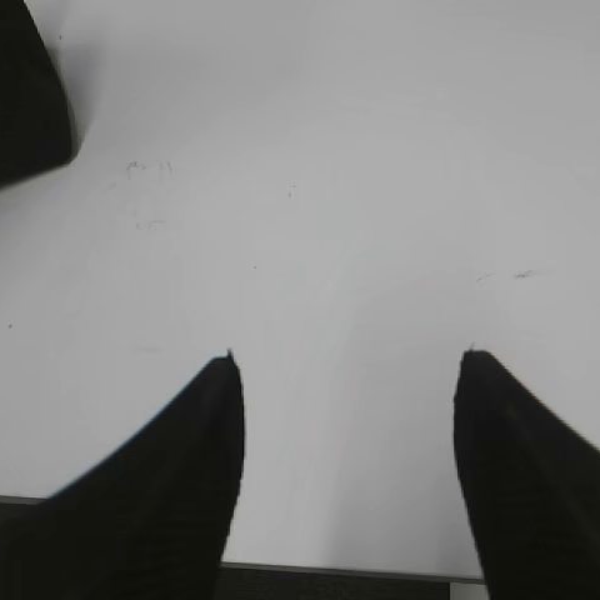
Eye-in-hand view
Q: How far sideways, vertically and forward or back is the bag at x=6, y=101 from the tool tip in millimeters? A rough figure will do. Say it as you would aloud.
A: left by two hundred twenty-one millimetres; up by ten millimetres; forward by three hundred twenty-four millimetres
